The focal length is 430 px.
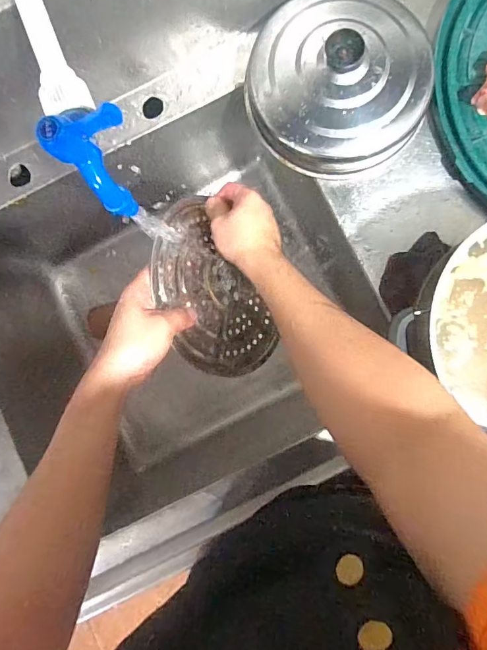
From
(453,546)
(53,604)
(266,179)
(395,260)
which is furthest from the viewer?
(266,179)

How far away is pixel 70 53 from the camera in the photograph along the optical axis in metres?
0.449

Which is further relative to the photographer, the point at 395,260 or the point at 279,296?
the point at 395,260

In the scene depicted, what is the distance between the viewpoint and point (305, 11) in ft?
1.567

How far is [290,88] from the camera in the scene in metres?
0.485

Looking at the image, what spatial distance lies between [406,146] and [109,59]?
0.381 metres

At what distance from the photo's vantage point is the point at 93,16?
0.416 m

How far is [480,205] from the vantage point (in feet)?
1.653

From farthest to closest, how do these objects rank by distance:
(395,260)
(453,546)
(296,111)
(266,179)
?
(266,179) > (395,260) > (296,111) > (453,546)

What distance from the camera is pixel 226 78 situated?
0.548 meters

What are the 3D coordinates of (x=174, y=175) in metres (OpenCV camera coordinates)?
(-0.126, -0.274, 0.767)

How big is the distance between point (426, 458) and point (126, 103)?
54.5 centimetres

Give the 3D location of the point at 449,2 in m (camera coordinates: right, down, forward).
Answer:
(0.270, -0.421, 0.513)

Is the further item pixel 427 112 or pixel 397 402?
pixel 427 112

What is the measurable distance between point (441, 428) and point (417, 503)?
5.3cm

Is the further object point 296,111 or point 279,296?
point 296,111

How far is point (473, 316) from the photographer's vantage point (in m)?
0.472

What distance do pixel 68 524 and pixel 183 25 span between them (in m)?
0.544

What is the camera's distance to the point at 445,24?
0.514 metres

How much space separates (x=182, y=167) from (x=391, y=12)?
1.388 ft

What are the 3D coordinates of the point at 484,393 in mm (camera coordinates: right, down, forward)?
(255, 71, 462)

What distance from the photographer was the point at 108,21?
0.432 metres

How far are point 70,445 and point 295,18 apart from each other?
0.526m
